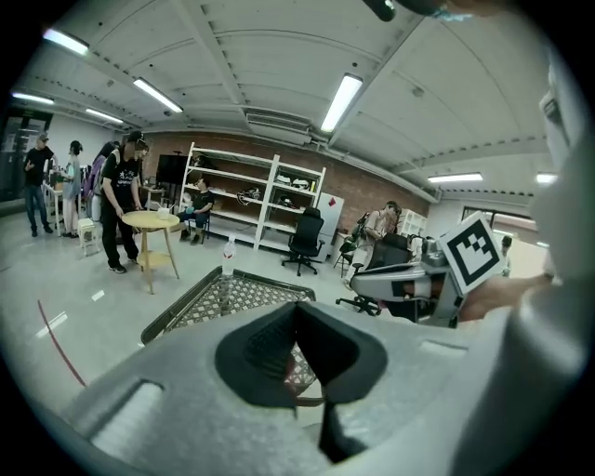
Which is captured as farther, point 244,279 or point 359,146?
point 359,146

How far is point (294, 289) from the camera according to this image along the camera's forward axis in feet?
2.693

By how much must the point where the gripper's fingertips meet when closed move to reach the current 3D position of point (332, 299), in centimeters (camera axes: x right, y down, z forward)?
(48.9, 86.2, 178.8)

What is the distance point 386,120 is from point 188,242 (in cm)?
411.1

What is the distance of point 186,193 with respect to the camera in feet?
8.474

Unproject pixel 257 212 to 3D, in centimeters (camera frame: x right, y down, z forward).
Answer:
(-98.3, -58.1, 329.2)

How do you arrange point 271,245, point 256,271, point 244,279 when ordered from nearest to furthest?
point 244,279 → point 256,271 → point 271,245

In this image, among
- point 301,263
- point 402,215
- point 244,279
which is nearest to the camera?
point 244,279

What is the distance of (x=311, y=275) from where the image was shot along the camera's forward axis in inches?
97.02

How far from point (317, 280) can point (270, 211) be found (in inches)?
72.85

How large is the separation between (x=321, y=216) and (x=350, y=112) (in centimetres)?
193.9

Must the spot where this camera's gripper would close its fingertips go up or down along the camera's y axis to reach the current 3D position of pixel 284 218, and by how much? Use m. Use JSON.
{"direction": "up", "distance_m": 0.499}

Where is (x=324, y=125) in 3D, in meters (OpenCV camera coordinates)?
(0.433, -1.774, 1.896)

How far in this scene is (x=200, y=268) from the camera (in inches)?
67.92

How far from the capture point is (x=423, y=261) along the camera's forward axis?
150 millimetres

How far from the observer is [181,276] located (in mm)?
1416

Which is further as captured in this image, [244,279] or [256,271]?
[256,271]

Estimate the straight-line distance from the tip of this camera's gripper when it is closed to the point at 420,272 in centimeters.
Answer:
13.7

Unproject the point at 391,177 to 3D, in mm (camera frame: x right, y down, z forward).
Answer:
(2432, -1540, 3093)

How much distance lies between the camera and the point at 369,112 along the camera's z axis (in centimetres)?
168.4

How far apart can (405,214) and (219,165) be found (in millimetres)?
5137

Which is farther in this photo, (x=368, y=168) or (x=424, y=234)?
(x=424, y=234)

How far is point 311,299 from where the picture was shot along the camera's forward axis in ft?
2.503

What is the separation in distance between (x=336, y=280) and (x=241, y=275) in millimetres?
2097

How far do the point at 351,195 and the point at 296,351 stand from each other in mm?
3669

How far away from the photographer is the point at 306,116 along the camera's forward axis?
2015mm

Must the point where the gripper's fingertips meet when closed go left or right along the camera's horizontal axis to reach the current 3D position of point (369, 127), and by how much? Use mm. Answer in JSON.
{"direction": "right", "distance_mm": 1328}
